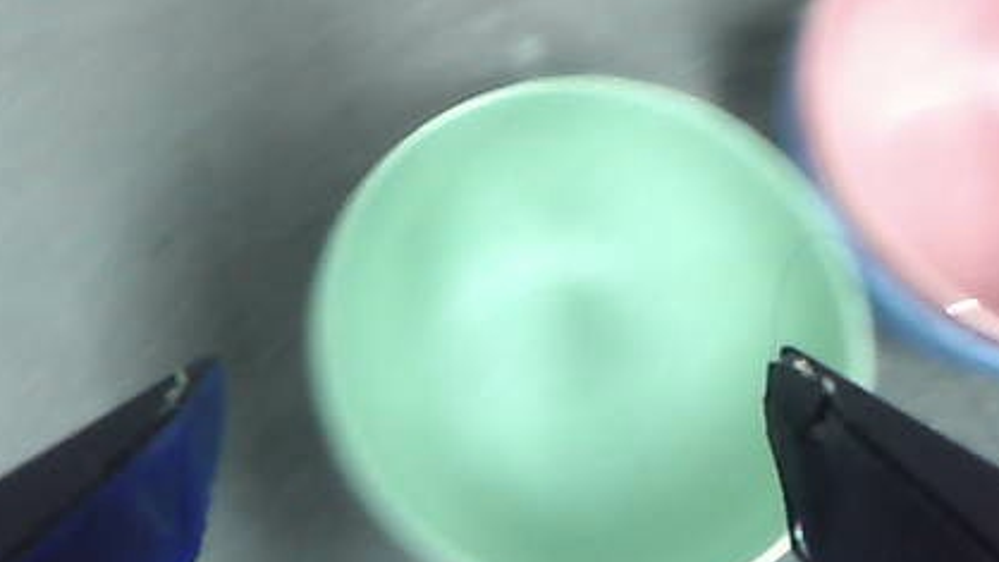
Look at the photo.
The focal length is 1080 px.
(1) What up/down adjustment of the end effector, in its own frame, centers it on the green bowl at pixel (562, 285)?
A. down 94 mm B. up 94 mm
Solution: A
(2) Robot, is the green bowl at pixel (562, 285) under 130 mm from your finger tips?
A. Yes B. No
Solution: B
